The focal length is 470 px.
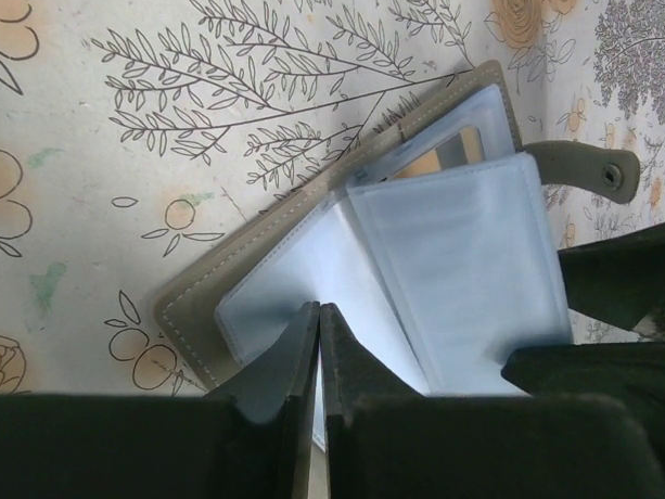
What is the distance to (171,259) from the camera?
125 mm

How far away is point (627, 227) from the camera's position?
315 millimetres

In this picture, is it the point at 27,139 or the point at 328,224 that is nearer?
the point at 27,139

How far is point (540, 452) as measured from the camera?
0.102 feet

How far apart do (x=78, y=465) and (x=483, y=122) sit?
19.1 centimetres

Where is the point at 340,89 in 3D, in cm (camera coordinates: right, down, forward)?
(0.2, -5.2, 15.2)

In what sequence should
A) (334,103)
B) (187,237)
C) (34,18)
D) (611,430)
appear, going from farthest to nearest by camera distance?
(334,103) > (187,237) > (34,18) > (611,430)

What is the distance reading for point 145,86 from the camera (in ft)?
0.376

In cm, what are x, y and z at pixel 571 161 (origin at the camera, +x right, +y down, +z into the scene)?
(9.8, -3.6, 19.2)

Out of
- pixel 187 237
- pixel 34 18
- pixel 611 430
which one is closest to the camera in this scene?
pixel 611 430

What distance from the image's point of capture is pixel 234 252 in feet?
0.445

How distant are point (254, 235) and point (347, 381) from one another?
0.067m

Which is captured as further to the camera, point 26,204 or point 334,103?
point 334,103

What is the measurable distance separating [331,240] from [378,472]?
0.409 feet

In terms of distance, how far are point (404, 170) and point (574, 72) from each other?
140 mm

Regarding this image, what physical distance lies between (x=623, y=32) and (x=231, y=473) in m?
0.330

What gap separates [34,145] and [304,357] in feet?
0.248

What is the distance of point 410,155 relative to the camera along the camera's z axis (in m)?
0.172

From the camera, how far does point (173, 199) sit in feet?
0.402

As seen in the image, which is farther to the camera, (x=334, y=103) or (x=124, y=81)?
(x=334, y=103)

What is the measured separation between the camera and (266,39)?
133 mm

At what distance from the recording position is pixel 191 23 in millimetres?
120

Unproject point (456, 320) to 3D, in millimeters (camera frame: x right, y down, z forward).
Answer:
(42, 24, 159)
